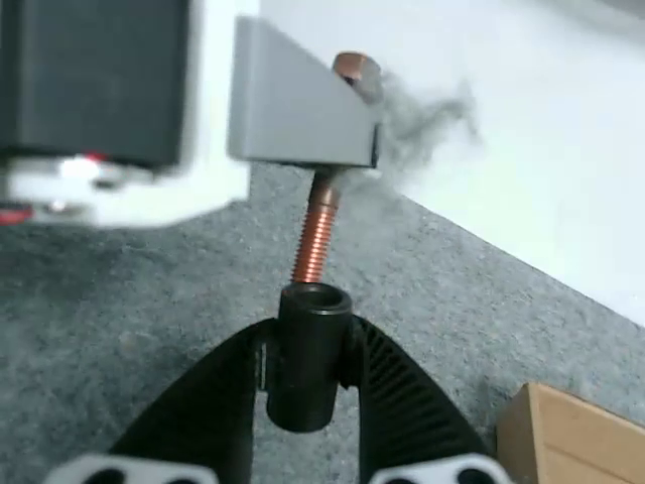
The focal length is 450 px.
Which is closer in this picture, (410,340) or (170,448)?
(170,448)

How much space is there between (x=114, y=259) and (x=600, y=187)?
0.379 meters

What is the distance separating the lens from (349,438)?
227 millimetres

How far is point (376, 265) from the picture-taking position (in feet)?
1.162

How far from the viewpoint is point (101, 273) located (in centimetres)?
25.8

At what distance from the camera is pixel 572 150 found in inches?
15.18

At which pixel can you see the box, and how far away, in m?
(574, 435), 0.254 m

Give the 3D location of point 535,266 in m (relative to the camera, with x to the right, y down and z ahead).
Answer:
(0.195, 0.023, 0.440)

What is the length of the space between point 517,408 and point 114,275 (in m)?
0.234

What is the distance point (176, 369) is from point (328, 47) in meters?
0.345

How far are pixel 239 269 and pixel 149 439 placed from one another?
0.728 ft

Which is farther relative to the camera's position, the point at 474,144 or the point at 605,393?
the point at 474,144

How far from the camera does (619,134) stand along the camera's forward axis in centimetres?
36.5

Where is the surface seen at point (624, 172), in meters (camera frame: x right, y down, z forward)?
(0.239, -0.057, 0.375)

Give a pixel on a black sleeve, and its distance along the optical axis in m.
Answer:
[307,353], 0.115 m

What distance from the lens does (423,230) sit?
16.77 inches

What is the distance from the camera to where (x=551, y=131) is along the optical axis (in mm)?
387

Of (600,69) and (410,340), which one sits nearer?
(410,340)

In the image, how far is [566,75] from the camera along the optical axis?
365 millimetres
